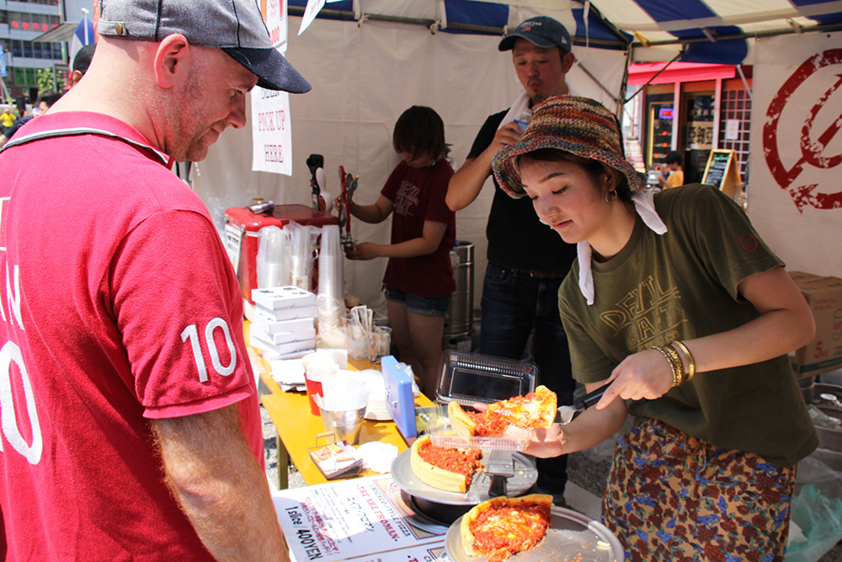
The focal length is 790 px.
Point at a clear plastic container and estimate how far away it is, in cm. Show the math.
Pixel: (479, 388)
Endpoints: (433, 442), (519, 361)
Size in the image = sqrt((519 - 433)^2 + (442 - 361)^2) = 118 px
Actual size ≈ 26.1 cm
Distance = focal length * actual size / size in the image = 790 * 26.1 / 118 = 174.7 cm
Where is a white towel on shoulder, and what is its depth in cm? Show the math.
Pixel: (585, 248)
Endpoints: (579, 290), (654, 190)
Size in the image = sqrt((654 - 579)^2 + (290 - 190)^2) = 125 px
Actual size ≈ 24.7 cm
Distance = focal length * actual size / size in the image = 790 * 24.7 / 125 = 156.1 cm
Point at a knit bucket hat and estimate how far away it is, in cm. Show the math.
Pixel: (567, 137)
Endpoints: (495, 156), (620, 134)
Size in the image = sqrt((620 - 495)^2 + (156 - 134)^2) = 127 px
Actual size ≈ 25.0 cm
Distance = focal length * actual size / size in the image = 790 * 25.0 / 127 = 155.5 cm
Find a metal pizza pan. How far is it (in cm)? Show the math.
Pixel: (476, 483)
Endpoints: (397, 483), (536, 479)
Size in the image = sqrt((536 - 397)^2 + (483 - 479)^2) = 139 px
Actual size ≈ 28.5 cm
Distance = focal length * actual size / size in the image = 790 * 28.5 / 139 = 162.0 cm
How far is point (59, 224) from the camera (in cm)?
103.9
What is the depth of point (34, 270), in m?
1.051
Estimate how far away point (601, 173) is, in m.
1.593
